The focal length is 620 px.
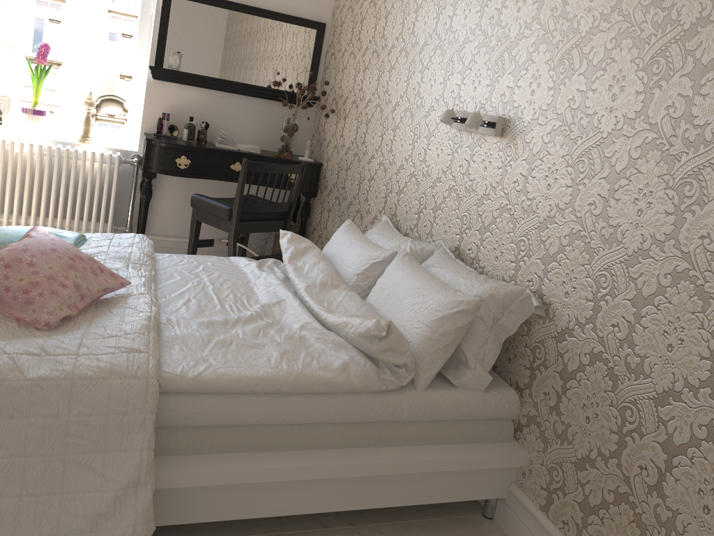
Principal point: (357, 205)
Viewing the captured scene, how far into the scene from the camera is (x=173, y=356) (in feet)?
5.32

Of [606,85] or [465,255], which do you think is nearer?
[606,85]

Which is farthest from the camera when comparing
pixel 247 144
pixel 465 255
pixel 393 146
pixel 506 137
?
pixel 247 144

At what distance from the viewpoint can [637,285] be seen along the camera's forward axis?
1563 mm

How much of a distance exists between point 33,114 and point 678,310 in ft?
11.9

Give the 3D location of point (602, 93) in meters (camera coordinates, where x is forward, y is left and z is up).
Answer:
(1.75, -0.70, 0.32)

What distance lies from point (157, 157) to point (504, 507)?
2652 mm

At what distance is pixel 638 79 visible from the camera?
1.64 metres

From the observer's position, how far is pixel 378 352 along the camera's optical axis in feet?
5.71

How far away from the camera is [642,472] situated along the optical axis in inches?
58.6

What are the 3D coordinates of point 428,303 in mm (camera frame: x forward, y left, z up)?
(1901, -221, -302)

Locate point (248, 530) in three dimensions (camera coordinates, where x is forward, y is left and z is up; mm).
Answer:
(1724, 304, -909)

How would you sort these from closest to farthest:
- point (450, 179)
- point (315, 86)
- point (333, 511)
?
1. point (333, 511)
2. point (450, 179)
3. point (315, 86)

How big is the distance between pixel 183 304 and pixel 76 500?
74cm

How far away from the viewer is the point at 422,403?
1.80 meters

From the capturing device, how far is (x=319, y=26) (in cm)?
416

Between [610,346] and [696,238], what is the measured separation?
377 millimetres

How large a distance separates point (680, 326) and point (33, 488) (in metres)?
1.50

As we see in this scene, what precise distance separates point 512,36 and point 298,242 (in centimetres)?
119

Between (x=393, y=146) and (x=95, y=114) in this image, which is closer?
(x=393, y=146)

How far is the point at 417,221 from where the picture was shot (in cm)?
271

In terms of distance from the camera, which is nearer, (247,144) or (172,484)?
(172,484)

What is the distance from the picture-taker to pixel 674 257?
1472 mm
